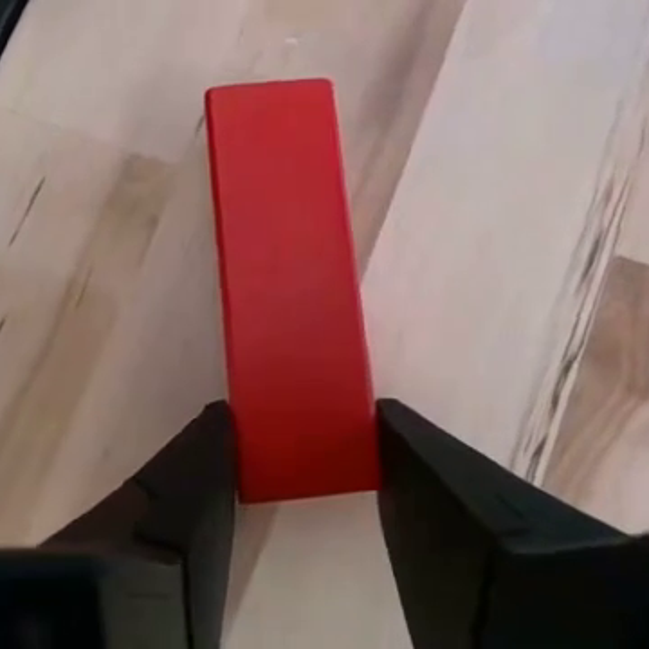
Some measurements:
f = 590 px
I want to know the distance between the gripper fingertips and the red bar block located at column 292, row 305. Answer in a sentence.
The fingertips are 2.3 cm from the red bar block located at column 292, row 305.
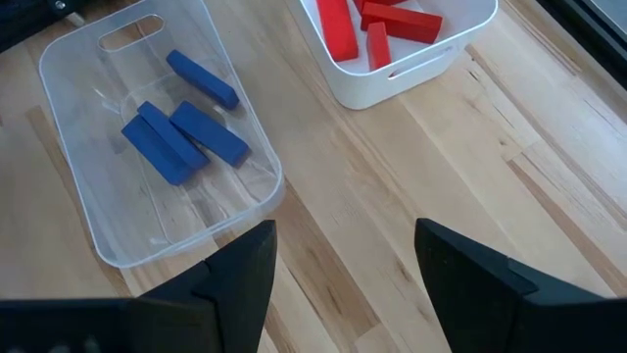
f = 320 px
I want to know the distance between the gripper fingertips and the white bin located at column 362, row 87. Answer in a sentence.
The fingertips are 17.6 cm from the white bin located at column 362, row 87.
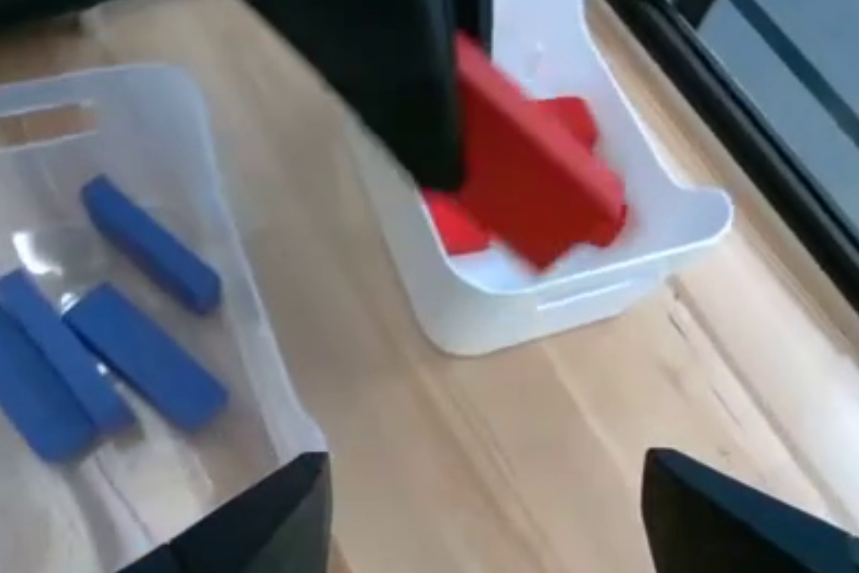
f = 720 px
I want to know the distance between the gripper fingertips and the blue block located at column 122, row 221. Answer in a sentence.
The fingertips are 27.2 cm from the blue block located at column 122, row 221.
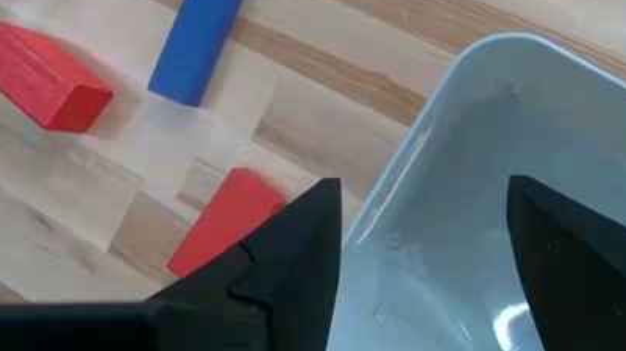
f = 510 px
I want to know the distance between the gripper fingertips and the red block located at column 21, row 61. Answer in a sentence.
The fingertips are 25.4 cm from the red block located at column 21, row 61.
